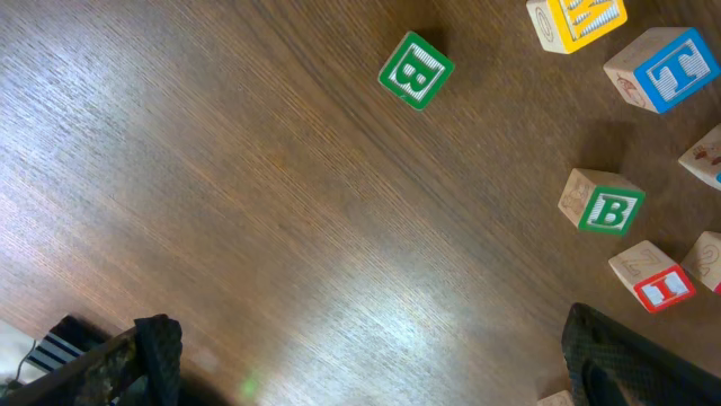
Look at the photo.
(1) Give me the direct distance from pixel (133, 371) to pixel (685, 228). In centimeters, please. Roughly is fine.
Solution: 32 centimeters
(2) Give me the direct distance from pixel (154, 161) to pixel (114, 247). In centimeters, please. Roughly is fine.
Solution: 9 centimeters
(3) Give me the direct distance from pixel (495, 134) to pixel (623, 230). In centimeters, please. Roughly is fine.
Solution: 10 centimeters
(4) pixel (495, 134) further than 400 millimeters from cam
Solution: no
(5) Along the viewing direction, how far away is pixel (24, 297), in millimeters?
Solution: 331 millimeters
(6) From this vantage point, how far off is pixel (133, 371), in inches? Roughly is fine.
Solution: 3 inches
